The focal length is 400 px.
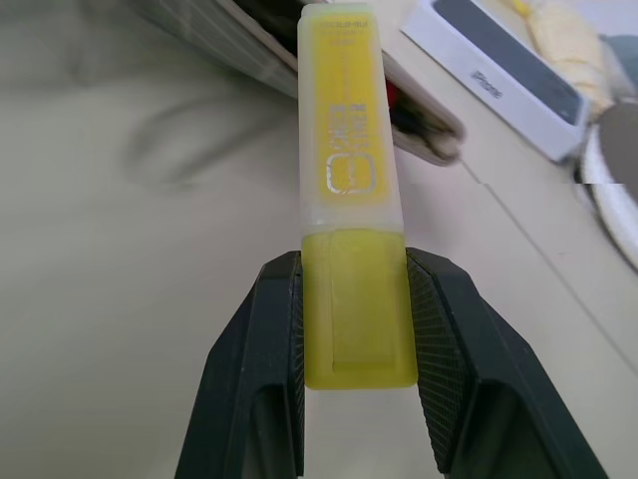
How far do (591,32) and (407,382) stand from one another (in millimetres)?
509

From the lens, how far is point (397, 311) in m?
0.08

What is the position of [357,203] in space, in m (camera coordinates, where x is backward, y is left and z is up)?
(-0.094, -0.010, 0.009)

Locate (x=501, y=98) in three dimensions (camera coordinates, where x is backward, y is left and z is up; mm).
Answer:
(-320, -153, 116)

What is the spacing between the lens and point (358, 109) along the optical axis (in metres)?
0.10

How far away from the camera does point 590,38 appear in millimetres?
417

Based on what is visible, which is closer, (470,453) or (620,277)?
(470,453)

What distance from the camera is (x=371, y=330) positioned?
8.2cm

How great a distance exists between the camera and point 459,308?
0.221 ft

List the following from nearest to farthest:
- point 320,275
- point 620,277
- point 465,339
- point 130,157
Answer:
1. point 465,339
2. point 320,275
3. point 130,157
4. point 620,277

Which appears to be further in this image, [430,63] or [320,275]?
[430,63]

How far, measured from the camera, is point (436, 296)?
0.238 ft

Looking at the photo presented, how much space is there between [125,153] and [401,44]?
25.3 centimetres

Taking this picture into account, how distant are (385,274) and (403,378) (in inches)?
0.86

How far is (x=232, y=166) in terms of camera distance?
0.18 m

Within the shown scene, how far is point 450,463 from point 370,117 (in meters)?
0.08

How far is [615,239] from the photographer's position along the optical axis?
298 millimetres

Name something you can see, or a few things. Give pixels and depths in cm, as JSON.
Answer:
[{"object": "highlighter", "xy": [352, 191], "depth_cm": 9.5}]
